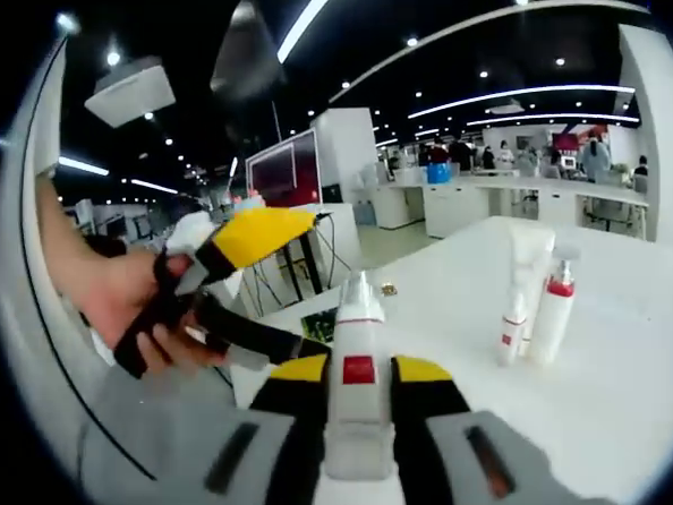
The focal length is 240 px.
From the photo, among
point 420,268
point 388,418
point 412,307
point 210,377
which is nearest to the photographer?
point 388,418

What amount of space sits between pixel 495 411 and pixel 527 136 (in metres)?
6.08

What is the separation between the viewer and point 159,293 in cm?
13.8

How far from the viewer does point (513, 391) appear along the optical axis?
19.6 cm

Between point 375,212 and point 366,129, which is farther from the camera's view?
point 366,129

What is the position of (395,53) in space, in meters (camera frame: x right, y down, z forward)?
(0.761, -2.851, 2.431)

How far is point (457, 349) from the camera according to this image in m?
0.31

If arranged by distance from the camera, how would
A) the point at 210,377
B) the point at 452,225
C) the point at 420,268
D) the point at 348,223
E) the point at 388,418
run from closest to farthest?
the point at 388,418, the point at 210,377, the point at 420,268, the point at 348,223, the point at 452,225

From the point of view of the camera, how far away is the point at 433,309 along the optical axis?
42.1 cm

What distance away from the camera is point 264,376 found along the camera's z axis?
0.34 m

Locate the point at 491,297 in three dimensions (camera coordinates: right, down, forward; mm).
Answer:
(307, 91, 398)

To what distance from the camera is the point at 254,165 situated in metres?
0.79

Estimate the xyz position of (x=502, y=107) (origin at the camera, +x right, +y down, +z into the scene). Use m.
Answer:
(3.851, -3.527, 3.831)

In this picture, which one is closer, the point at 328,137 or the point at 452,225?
the point at 452,225

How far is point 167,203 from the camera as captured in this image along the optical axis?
181.60 inches

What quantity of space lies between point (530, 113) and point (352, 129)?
4283 mm

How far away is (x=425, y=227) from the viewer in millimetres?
3721

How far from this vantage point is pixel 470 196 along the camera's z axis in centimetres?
235.8

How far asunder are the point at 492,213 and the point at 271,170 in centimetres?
293.0

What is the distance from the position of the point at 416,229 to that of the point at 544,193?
7.372ft

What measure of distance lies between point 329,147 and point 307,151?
444.1 centimetres

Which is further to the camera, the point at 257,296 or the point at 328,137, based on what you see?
the point at 328,137

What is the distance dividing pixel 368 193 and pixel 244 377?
4.13 metres
